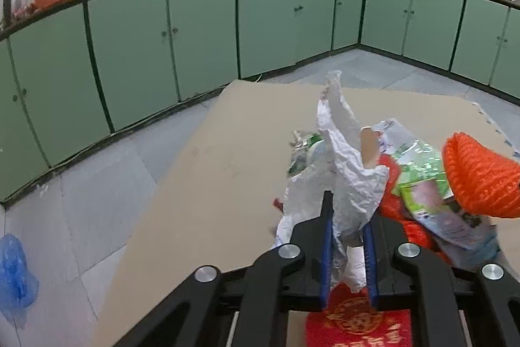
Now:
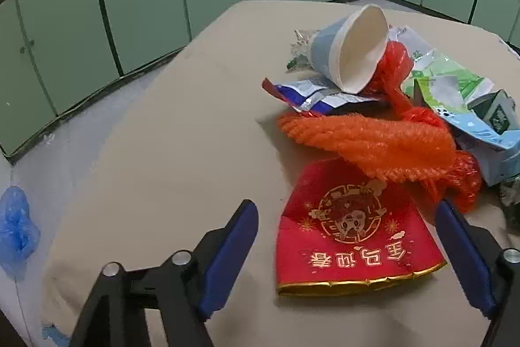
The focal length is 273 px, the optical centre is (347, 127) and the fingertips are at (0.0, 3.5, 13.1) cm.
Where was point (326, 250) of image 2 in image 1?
[343, 341]
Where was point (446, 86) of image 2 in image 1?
[426, 190]
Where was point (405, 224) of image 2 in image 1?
[400, 318]
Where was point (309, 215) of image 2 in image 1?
[327, 317]
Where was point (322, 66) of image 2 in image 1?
[321, 179]
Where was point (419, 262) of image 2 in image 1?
[411, 343]
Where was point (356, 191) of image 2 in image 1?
[362, 301]
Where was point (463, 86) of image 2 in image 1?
[441, 186]
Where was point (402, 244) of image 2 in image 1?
[399, 332]
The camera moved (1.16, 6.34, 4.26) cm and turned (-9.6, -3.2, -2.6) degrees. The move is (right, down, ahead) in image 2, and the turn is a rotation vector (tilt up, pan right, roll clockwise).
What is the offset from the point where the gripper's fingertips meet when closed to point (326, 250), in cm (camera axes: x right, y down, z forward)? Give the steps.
Same point in image 1: (343, 341)
Lens distortion: too large to triangulate
Depth ≈ 14.1 cm
Right of the camera ≈ -1.2 cm
Down from the camera ≈ 6.8 cm
From the fingertips = (right, down, depth) - fingertips = (-1.2, 6.8, 14.1) - (0.0, 3.5, 13.1) = (-1.2, 3.3, 1.0) cm
Is that point where the fingertips would close? no
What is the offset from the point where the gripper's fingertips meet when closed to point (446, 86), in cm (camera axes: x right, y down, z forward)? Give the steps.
Same point in image 1: (426, 190)
Lens distortion: too large to triangulate
Depth ≈ 24.5 cm
Right of the camera ≈ 9.3 cm
Down from the camera ≈ -3.9 cm
From the fingertips = (right, down, depth) - fingertips = (9.3, -3.9, 24.5) - (0.0, 3.5, 13.1) = (9.3, -7.4, 11.4) cm
Is that point where the fingertips would close? no
